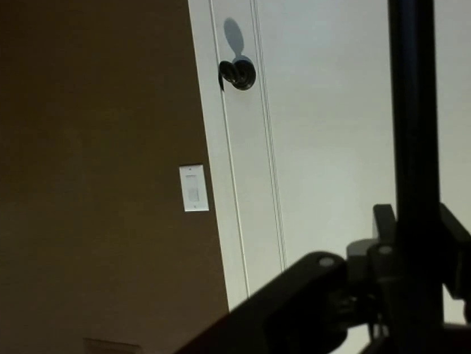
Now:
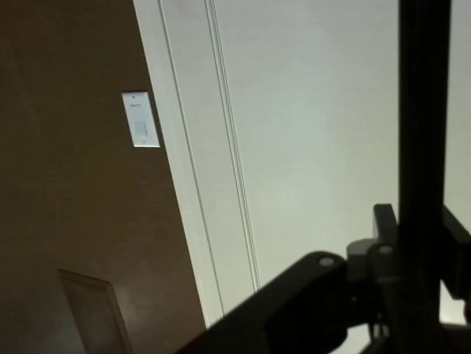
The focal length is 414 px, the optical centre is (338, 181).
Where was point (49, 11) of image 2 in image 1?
[123, 103]
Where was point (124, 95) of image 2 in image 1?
[181, 168]
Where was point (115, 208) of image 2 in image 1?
[157, 269]
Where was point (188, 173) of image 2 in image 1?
[233, 231]
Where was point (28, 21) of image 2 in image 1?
[101, 112]
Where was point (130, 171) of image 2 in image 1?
[177, 233]
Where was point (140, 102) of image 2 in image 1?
[195, 173]
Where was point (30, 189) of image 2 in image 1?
[72, 258]
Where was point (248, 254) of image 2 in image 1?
hidden
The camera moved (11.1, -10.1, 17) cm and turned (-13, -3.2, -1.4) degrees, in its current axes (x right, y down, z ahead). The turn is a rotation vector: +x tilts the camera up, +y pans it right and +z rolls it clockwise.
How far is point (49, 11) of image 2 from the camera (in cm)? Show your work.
Same point in image 1: (123, 103)
Lens distortion: small
Without the rotation = (123, 103) rotated by (13, 3.2, 1.4) degrees = (140, -2)
Shift in x = 140 - 49 = 91 px
Pixels from centre = 140 - 338 = -198 px
Depth = (focal length * move right - pixels from centre * move ahead) / shift = (414 * 11.1 - (-198) * 17) / 91 = (4595.4 - (-3366)) / 91 = 7961.4 / 91 = 87.5 cm
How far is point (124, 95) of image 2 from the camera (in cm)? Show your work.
Same point in image 1: (181, 168)
Lens distortion: small
Without the rotation = (181, 168) rotated by (13, 3.2, 1.4) degrees = (204, 69)
Shift in x = 204 - 124 = 80 px
Pixels from centre = 204 - 338 = -134 px
Depth = (focal length * move right - pixels from centre * move ahead) / shift = (414 * 11.1 - (-134) * 17) / 80 = (4595.4 - (-2278)) / 80 = 6873.4 / 80 = 85.9 cm
